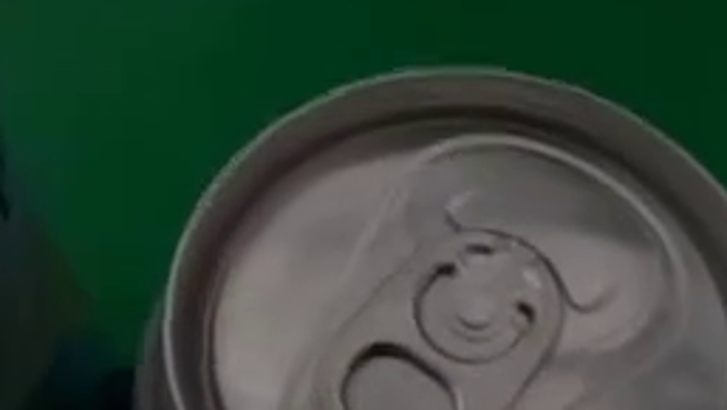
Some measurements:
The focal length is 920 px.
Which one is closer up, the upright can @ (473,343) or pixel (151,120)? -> That's the upright can @ (473,343).
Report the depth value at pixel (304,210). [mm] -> It's roughly 94 mm from the lens.
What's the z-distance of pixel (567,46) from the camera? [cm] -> It's roughly 26.8 cm from the lens.
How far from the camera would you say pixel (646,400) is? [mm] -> 83 mm from the camera.
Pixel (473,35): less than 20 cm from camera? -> No.
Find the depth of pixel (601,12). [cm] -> 27.6 cm or so.
